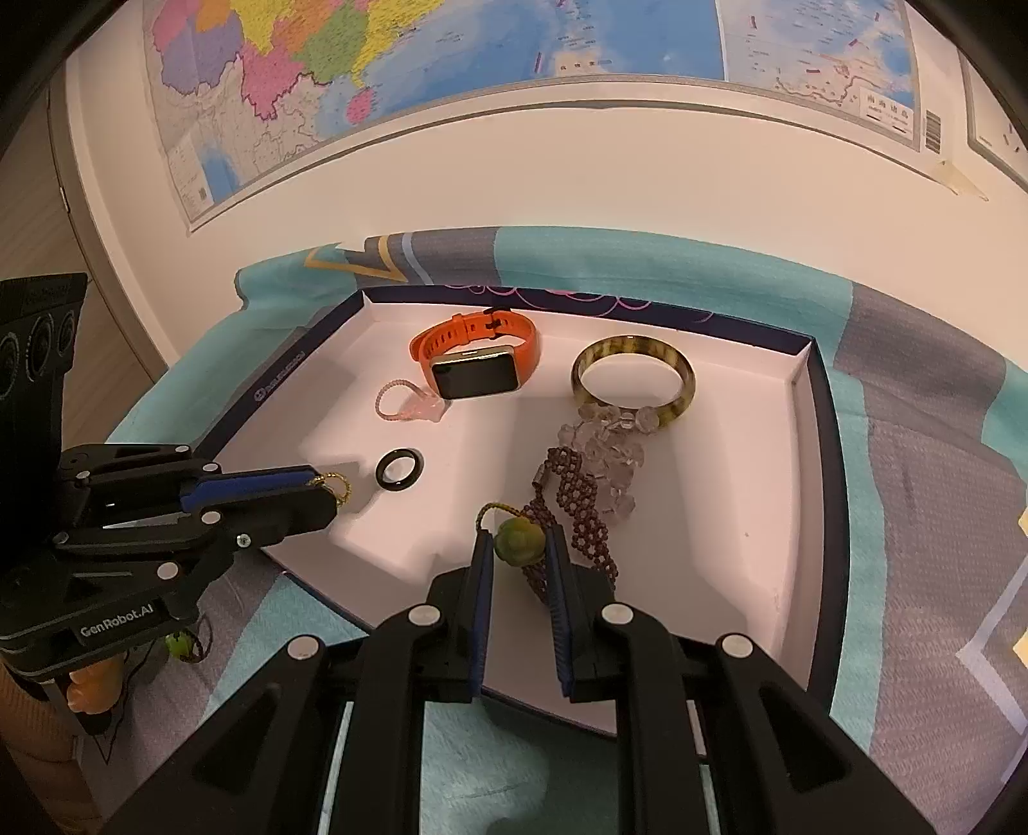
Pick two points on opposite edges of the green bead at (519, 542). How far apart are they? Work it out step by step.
Actual size ≈ 1.7 cm
Opposite edges: (519, 515), (519, 567)
Size in the image = 567 − 515 = 52 px
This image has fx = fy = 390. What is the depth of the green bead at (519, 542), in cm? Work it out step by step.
Distance from the camera = focal length × actual size / size in the image = 390 × 1.7 / 52 = 12.8 cm
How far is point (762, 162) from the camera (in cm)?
15.6
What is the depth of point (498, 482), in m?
0.165
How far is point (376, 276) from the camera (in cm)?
33.5
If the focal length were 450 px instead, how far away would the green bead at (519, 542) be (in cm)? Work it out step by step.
Distance from the camera = focal length × actual size / size in the image = 450 × 1.7 / 52 = 14.7 cm
